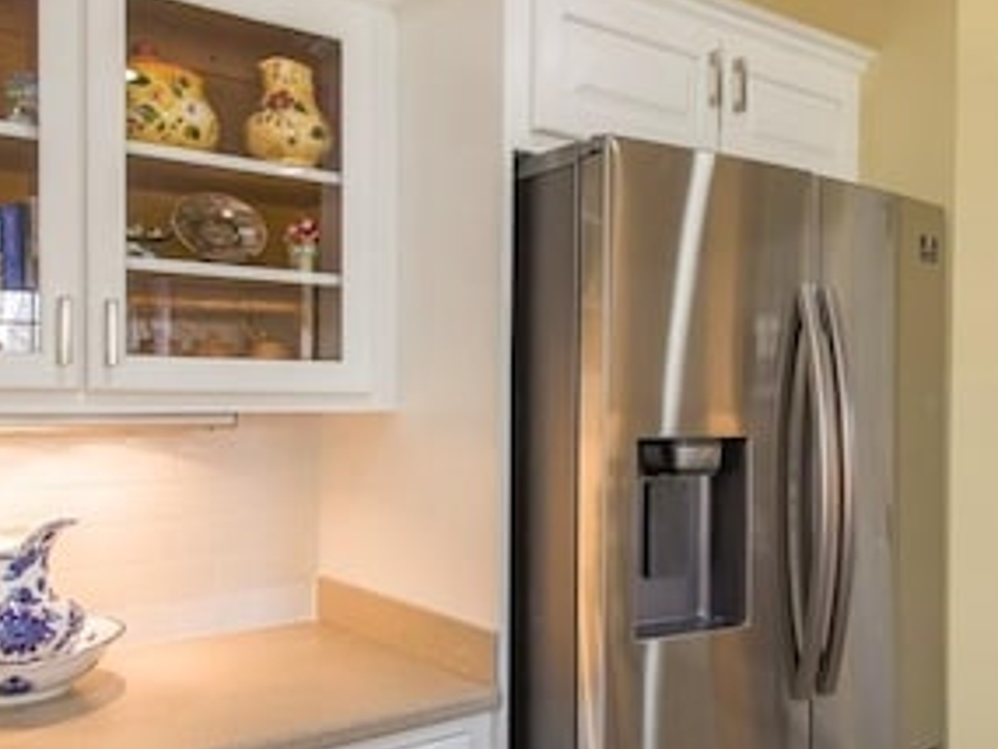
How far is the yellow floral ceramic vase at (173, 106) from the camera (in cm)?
166.9
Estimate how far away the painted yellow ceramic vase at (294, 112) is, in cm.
179.9
